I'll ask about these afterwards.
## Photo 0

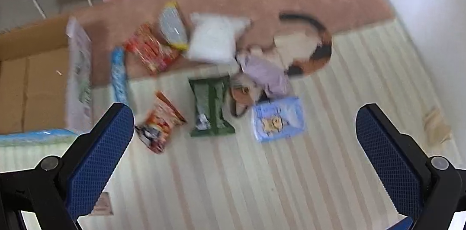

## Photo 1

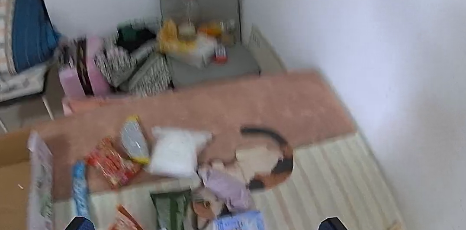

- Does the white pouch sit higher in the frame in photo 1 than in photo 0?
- No
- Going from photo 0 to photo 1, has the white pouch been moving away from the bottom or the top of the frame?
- The top
